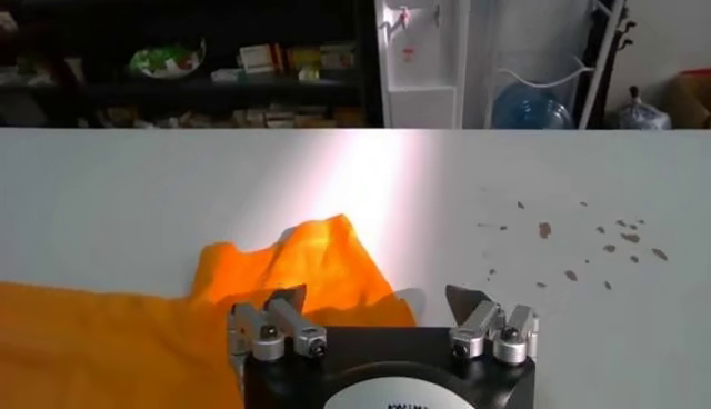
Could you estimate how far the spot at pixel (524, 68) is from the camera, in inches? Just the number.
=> 58.9
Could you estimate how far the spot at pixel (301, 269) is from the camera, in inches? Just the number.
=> 10.4
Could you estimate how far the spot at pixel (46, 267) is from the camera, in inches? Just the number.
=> 11.9
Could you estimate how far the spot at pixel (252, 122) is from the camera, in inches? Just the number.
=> 70.1
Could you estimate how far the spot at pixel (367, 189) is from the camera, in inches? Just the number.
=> 13.0
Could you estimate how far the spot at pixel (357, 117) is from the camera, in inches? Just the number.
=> 67.2
